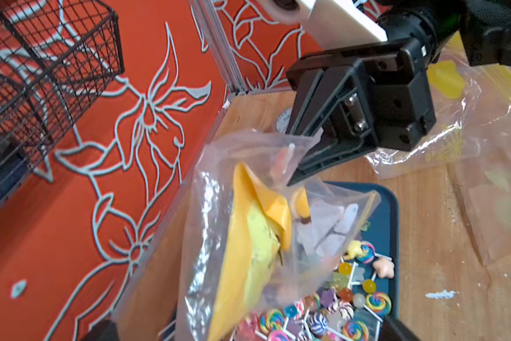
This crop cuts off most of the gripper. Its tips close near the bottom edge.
Measured only along the gripper's pointing direction, how far away from the fingertips is the blue tray @ x=383, y=231? Give it in centimeters. Return JSON. Answer: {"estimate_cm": 24}
In the left-right direction, how far is the blue tray @ x=383, y=231 from the fingers? Give it in centimeters. Return JSON. Positive means right. Answer: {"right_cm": 18}
Fingertips to the ziploc bag @ x=268, y=233, what's the distance? Give it in centimeters. Return JSON. Answer: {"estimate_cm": 9}
